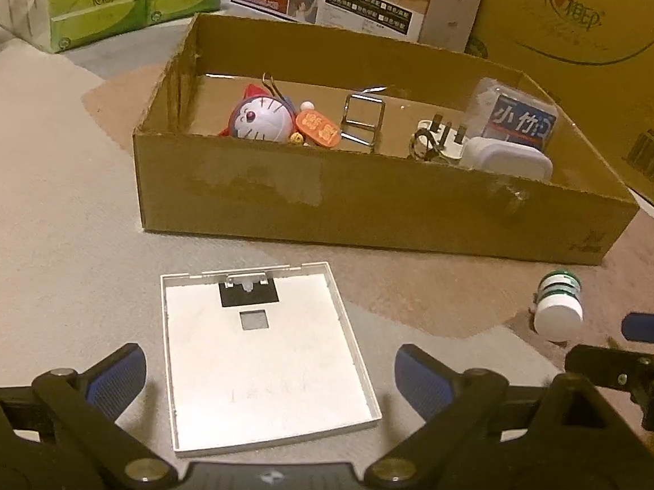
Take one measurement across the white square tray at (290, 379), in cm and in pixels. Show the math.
Physical span ≈ 8.6 cm
Edges: (167, 366), (358, 348)
Span in the image = √((358 - 167)² + (366 - 348)²) = 192 px
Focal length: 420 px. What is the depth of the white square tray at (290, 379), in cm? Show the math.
Depth = focal length · physical span / span in the image = 420 · 8.6 / 192 = 18.8 cm
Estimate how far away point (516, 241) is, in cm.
23.4
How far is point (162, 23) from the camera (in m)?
0.47
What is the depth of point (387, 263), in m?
0.23
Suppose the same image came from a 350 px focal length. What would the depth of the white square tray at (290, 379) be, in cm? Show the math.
Depth = focal length · physical span / span in the image = 350 · 8.6 / 192 = 15.7 cm
